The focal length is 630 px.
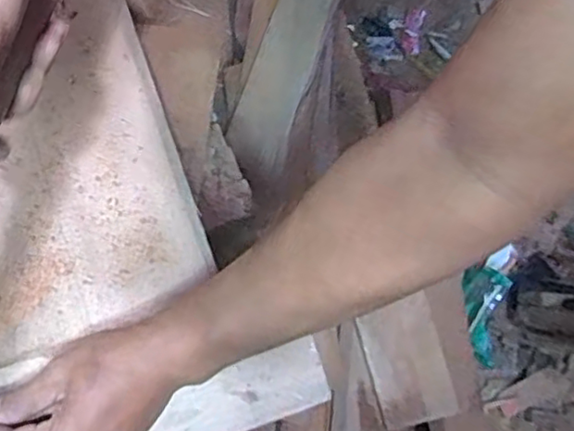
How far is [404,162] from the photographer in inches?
13.50

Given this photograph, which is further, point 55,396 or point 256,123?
point 256,123

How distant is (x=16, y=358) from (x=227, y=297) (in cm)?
18.1

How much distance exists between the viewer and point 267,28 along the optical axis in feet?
2.75

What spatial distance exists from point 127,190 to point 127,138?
0.136 ft

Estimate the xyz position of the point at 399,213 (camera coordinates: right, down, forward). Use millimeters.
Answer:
(55, -3, 339)

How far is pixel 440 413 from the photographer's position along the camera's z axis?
94.2 centimetres

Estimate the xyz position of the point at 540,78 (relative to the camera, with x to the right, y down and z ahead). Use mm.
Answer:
(99, -56, 269)

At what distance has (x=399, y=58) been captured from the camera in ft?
4.26

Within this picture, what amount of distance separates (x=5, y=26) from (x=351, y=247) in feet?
0.69

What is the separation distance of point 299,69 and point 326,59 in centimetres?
6.9

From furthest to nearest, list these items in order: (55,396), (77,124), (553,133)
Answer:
(77,124) > (55,396) > (553,133)

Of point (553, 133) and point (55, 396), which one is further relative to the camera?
point (55, 396)

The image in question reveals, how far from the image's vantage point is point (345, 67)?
3.142 ft

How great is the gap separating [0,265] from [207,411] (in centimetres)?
19.0

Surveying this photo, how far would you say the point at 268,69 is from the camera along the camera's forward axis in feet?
2.75

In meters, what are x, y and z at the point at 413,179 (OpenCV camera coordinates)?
(0.062, -0.020, 0.338)

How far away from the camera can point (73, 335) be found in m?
0.46

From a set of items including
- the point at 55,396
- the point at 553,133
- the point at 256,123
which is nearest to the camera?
the point at 553,133

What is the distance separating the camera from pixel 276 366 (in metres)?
0.49

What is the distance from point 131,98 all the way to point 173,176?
0.236 feet

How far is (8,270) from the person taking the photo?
454 mm
